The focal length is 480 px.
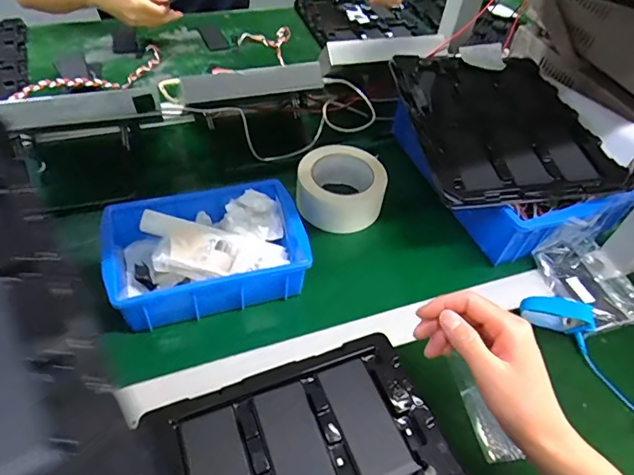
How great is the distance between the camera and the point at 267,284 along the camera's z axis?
1.595 ft

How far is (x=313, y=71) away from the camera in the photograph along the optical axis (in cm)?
64.4

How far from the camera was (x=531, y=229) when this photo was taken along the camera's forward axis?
52.1 centimetres

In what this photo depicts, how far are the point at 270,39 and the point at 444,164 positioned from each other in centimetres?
48.7

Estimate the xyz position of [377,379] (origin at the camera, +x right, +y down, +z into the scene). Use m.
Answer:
(0.051, 0.121, 0.402)

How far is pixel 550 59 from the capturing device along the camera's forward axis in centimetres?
71.4

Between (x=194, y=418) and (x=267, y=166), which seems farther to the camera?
(x=267, y=166)

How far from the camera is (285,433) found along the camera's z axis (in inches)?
14.68

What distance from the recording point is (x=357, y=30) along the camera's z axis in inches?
36.73

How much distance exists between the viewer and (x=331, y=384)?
399mm

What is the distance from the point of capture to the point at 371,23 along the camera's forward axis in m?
0.945

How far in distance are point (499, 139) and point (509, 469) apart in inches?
13.88

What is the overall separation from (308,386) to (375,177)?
296 mm

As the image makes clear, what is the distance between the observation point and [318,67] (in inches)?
25.44

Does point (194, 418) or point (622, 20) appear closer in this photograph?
point (194, 418)

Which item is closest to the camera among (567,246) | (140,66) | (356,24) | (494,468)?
(494,468)

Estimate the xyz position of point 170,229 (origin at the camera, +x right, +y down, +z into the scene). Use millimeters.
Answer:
(-151, -8, 493)

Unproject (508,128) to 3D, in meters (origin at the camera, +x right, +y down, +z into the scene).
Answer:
(0.229, -0.131, 0.569)

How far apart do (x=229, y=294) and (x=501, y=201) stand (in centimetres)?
30.6

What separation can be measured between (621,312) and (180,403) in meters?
0.482

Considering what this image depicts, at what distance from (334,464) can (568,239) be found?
1.337 feet

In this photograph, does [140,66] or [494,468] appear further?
[140,66]

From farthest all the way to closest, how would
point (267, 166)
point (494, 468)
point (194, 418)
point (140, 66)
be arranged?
point (140, 66), point (267, 166), point (494, 468), point (194, 418)
